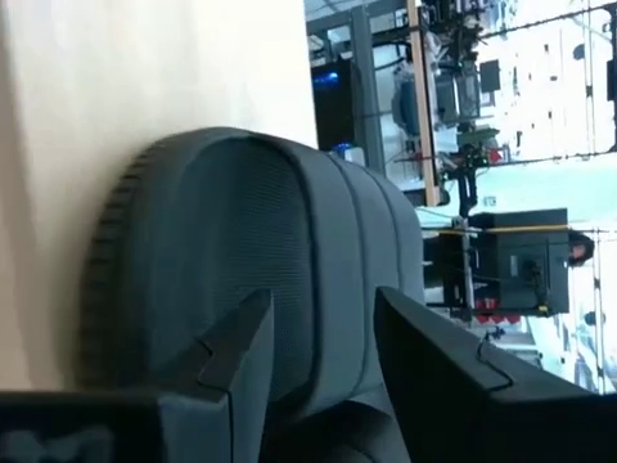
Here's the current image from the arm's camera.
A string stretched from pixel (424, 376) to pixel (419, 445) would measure 15 mm.
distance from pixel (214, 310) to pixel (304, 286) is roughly 27 mm
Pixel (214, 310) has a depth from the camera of 111 mm.
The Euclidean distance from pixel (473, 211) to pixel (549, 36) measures 1424 mm.
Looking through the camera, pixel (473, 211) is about 2764 mm away.
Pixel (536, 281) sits 2273 mm from the camera.
